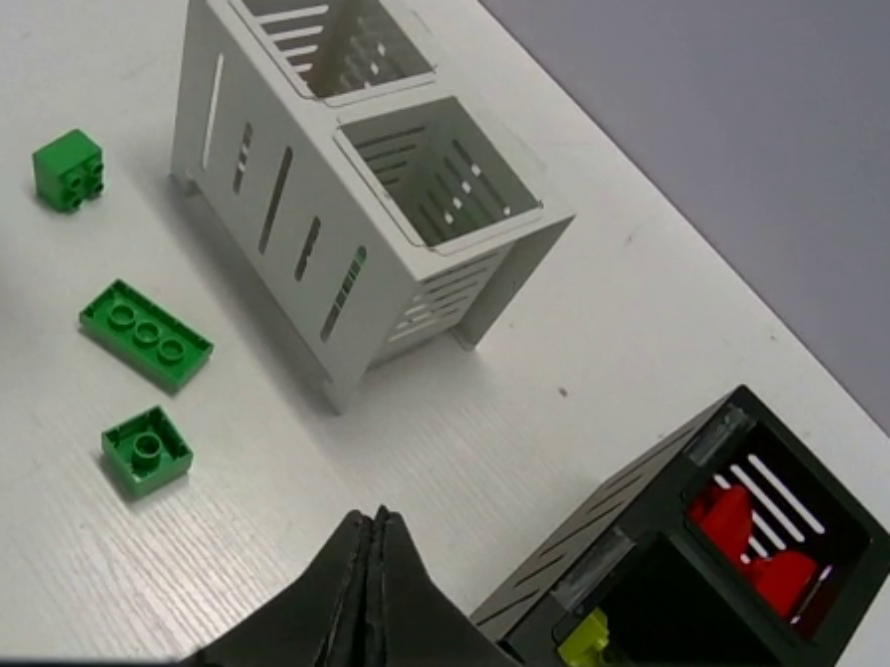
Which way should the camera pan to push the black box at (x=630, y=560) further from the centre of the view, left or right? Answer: left
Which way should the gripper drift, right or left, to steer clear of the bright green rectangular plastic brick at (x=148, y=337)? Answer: right
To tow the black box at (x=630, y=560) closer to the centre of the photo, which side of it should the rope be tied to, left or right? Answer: left
